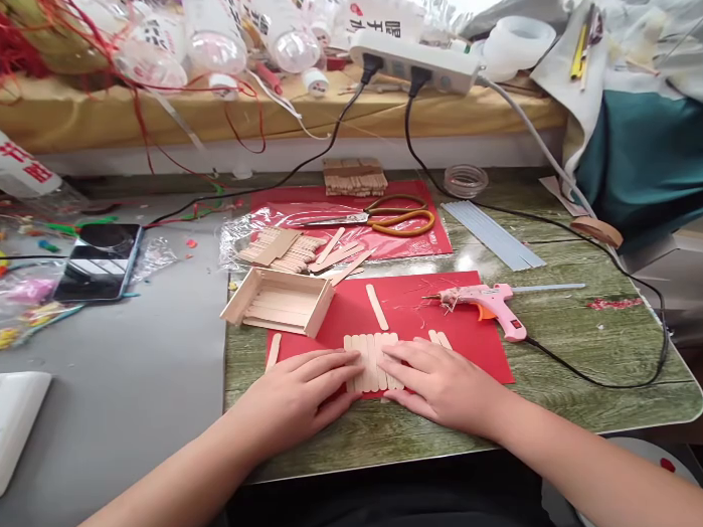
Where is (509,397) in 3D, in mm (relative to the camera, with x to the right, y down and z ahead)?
(156, 177, 275)

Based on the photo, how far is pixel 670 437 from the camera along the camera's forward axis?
2.549 ft

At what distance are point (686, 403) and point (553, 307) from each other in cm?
22.1

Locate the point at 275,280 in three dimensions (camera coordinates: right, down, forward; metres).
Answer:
(-0.097, 0.033, 0.441)

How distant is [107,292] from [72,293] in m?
0.036

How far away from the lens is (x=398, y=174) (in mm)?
626

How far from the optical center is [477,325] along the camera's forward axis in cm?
39.3

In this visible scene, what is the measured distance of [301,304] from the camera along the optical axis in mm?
414

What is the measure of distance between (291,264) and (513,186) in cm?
44.3

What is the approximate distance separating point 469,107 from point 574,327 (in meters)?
0.425

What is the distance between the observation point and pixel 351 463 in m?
0.307

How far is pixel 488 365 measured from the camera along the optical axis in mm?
355

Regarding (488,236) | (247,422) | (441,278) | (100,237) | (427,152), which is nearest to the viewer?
(247,422)

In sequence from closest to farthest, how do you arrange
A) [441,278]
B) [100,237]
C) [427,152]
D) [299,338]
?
[299,338] → [441,278] → [427,152] → [100,237]

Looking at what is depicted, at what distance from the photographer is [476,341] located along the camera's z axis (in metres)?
0.379

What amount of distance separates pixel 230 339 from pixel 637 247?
0.807 m

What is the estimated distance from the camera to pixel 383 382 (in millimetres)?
355

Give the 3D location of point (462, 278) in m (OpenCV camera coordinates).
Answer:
(0.163, 0.029, 0.446)

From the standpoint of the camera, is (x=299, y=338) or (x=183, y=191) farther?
(x=183, y=191)

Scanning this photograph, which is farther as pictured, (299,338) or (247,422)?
(299,338)

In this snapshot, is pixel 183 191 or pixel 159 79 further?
pixel 183 191

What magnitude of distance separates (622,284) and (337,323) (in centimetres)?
43.6

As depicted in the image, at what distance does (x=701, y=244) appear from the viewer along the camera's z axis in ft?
1.722
